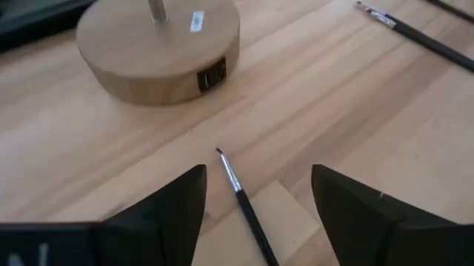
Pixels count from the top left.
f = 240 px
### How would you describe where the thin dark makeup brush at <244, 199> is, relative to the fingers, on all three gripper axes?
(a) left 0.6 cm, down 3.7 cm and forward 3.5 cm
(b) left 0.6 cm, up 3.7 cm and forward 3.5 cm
(a)

